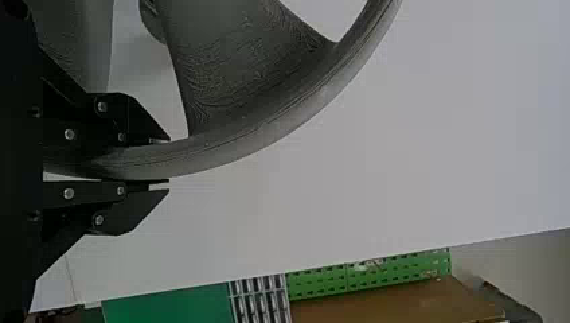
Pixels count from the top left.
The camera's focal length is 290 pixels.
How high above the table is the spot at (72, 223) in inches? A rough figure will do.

approx. 9 inches

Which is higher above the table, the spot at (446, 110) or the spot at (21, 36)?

the spot at (21, 36)

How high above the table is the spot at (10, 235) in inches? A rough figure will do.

approx. 11 inches

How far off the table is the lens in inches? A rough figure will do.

approx. 13 inches

